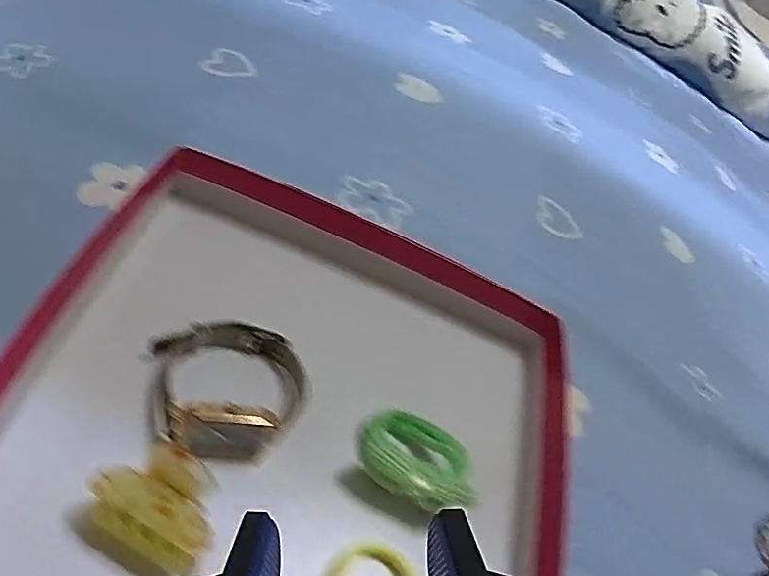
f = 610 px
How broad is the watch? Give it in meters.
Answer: 0.062 m
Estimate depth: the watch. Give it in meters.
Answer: 0.214 m
